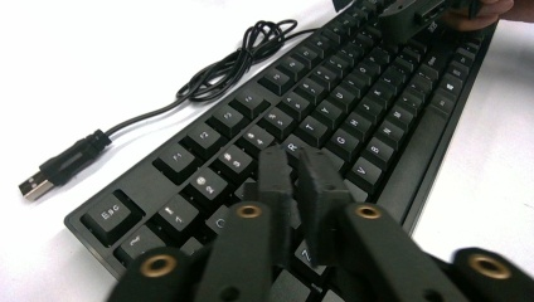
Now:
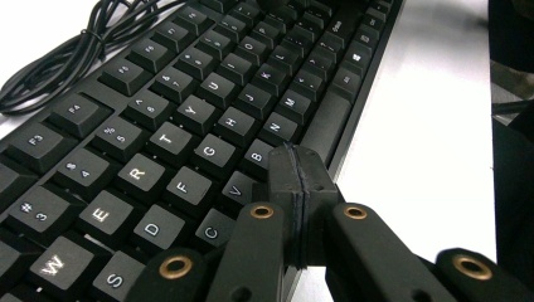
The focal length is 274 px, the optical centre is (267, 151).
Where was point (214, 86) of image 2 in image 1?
[340, 95]
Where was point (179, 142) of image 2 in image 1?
[319, 131]
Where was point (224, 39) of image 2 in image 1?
[344, 63]
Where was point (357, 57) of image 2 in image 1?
[450, 86]
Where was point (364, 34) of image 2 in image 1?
[456, 69]
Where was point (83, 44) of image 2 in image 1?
[240, 57]
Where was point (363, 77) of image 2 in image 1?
[455, 103]
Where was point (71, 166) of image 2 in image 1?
[250, 135]
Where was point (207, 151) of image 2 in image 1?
[339, 140]
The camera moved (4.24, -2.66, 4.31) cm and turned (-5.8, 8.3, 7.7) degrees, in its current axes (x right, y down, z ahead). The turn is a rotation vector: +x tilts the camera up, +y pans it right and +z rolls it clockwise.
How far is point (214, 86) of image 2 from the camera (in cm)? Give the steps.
In image 1: (340, 95)
Lens distortion: small
Corrected for the turn = (340, 95) rotated by (5.8, -8.3, -7.7) degrees = (290, 61)
Shift in x = 290 - 214 = 76 px
Pixels from centre = 290 - 267 = 23 px
Depth = (focal length * move right - pixels from centre * move ahead) / shift = (274 * 4.24 - 23 * 4.31) / 76 = (1161.76 - 99.13) / 76 = 1062.63 / 76 = 14.0 cm
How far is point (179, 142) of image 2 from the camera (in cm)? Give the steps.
In image 1: (319, 131)
Lens distortion: small
Corrected for the turn = (319, 131) rotated by (5.8, -8.3, -7.7) degrees = (274, 99)
Shift in x = 274 - 179 = 95 px
Pixels from centre = 274 - 267 = 7 px
Depth = (focal length * move right - pixels from centre * move ahead) / shift = (274 * 4.24 - 7 * 4.31) / 95 = (1161.76 - 30.17) / 95 = 1131.59 / 95 = 11.9 cm
